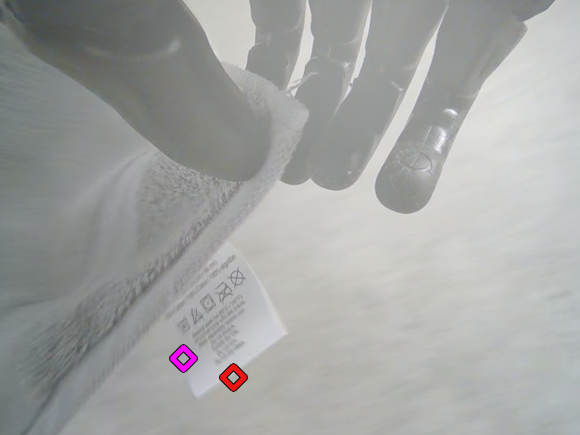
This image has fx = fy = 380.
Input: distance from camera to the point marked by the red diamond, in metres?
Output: about 0.513 m
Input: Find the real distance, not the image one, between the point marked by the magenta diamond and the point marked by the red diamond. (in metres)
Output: about 0.072 m
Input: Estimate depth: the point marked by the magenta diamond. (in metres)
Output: about 0.511 m
